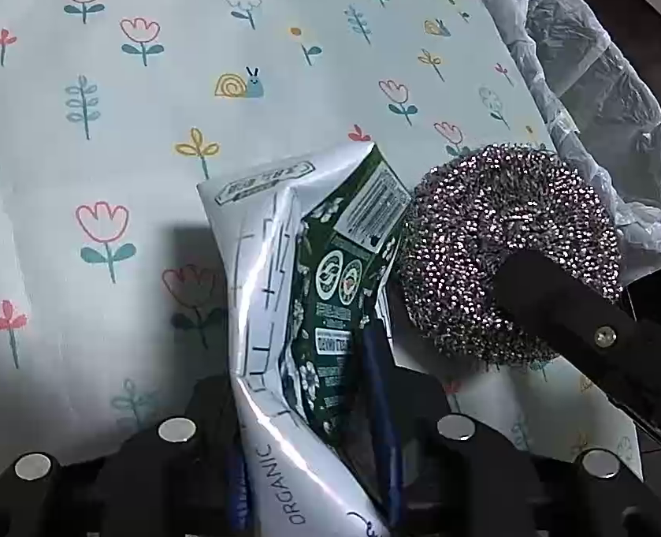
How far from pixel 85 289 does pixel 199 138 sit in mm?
61

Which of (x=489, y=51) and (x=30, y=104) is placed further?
(x=489, y=51)

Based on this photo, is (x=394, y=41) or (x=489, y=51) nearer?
(x=394, y=41)

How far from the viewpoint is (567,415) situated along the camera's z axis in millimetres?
183

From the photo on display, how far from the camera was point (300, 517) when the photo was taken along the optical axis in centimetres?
7.7

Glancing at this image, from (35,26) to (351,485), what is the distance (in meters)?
0.168

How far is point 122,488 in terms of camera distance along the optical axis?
0.066 meters

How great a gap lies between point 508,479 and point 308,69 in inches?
6.37

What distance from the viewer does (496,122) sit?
0.748 ft

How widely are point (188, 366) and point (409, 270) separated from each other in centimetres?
6.8

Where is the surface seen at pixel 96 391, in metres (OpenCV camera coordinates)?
(-0.058, 0.032, 0.110)

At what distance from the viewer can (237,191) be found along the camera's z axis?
0.098 metres

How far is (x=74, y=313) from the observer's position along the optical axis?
11.3 centimetres

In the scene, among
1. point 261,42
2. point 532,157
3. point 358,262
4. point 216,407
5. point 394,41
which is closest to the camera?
point 216,407

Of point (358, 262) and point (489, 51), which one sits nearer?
point (358, 262)

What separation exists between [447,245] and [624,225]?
7.84 inches

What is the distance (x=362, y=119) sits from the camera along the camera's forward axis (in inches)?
7.24

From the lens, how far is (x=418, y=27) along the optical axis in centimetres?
22.9

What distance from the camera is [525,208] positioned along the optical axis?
141mm

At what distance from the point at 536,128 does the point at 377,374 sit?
0.674 feet

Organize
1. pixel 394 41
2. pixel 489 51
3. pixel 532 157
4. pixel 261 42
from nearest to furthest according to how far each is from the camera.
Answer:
1. pixel 532 157
2. pixel 261 42
3. pixel 394 41
4. pixel 489 51

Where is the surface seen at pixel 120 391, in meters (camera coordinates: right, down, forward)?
(-0.053, 0.032, 0.113)

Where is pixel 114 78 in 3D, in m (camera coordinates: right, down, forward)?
(-0.071, -0.061, 0.140)
